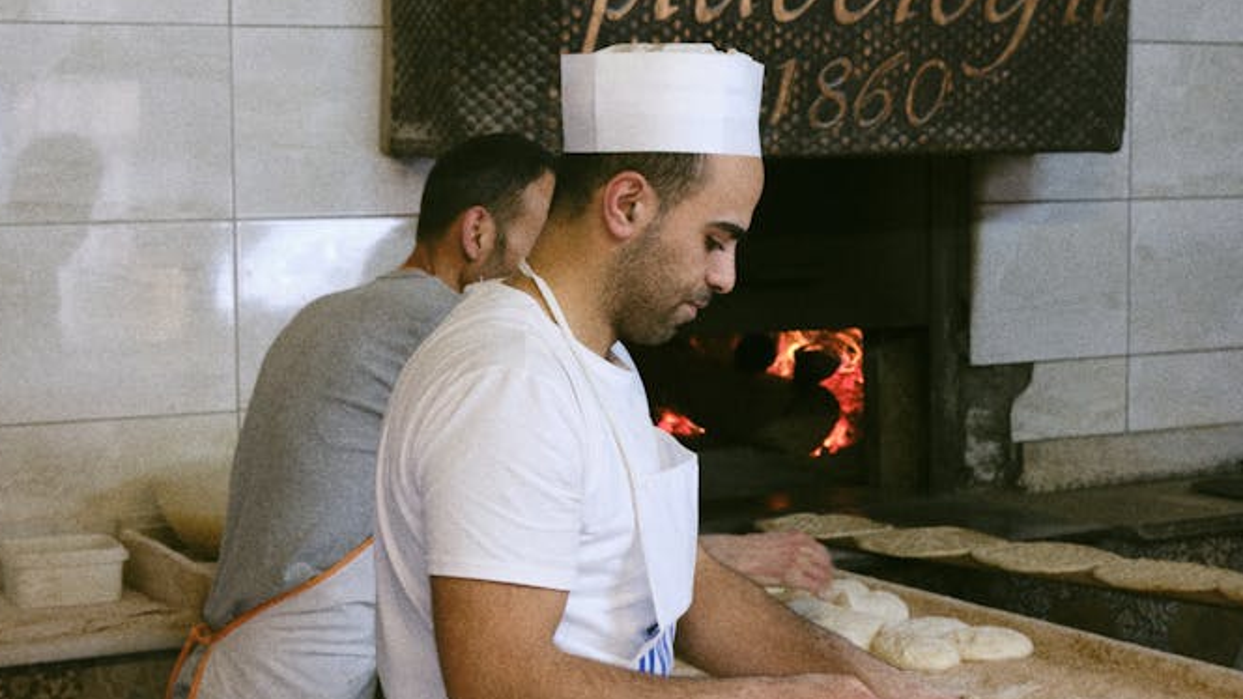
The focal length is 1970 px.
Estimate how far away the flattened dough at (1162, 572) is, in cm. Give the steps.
Endpoints: (1095, 570), (1242, 585)
True size ≈ 28.3 cm
Apparent size = √((1242 - 1095)² + (585 - 570)²) = 148 px
Depth = focal length × true size / apparent size = 1970 × 28.3 / 148 = 376.7 cm
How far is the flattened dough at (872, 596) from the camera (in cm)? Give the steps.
Endpoints: (829, 587), (909, 613)
True size ≈ 12.7 cm
Apparent size = √((909 - 829)² + (613 - 587)²) = 84 px
Depth = focal length × true size / apparent size = 1970 × 12.7 / 84 = 297.8 cm
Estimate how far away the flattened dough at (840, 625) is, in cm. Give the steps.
Endpoints: (791, 599), (871, 642)
True size ≈ 13.2 cm
Apparent size = √((871 - 791)² + (642 - 599)²) = 91 px
Depth = focal length × true size / apparent size = 1970 × 13.2 / 91 = 285.8 cm
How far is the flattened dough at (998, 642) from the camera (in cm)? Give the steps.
Endpoints: (963, 644), (1033, 644)
True size ≈ 9.5 cm
Apparent size = 1033 - 963 = 70 px
Depth = focal length × true size / apparent size = 1970 × 9.5 / 70 = 267.4 cm
